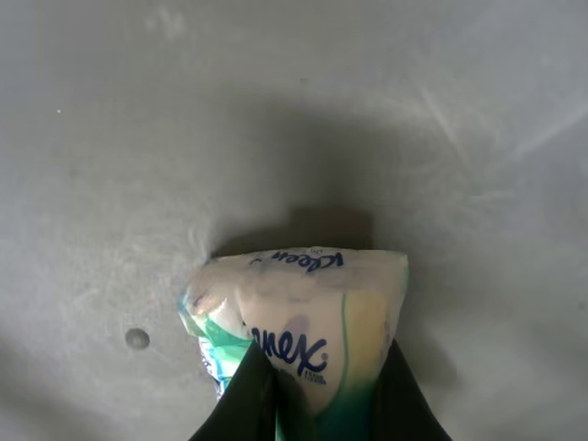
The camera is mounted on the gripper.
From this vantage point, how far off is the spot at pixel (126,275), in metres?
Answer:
0.106 m
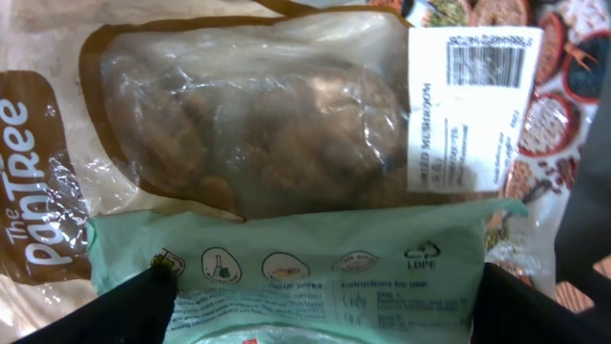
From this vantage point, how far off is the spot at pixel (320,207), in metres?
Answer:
0.103 m
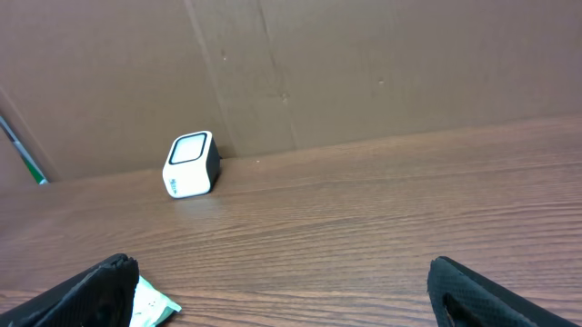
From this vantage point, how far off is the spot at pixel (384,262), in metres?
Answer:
0.321 m
